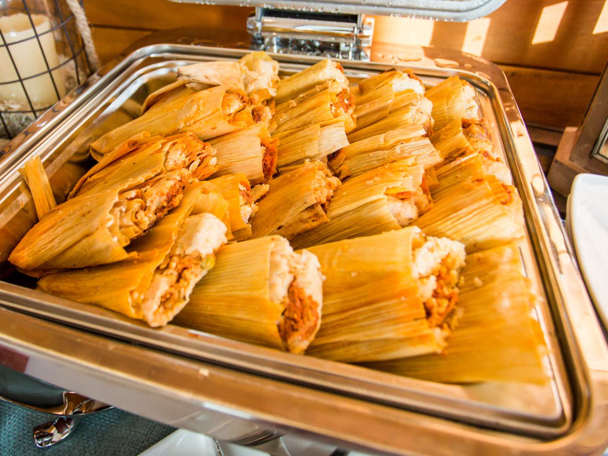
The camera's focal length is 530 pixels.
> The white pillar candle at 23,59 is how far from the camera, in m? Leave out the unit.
0.563
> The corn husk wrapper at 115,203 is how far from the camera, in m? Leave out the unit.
0.362
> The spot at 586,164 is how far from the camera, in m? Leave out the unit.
0.512
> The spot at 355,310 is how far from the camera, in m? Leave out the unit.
0.317
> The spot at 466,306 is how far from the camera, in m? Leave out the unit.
0.308
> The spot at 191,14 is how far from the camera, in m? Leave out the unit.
0.702
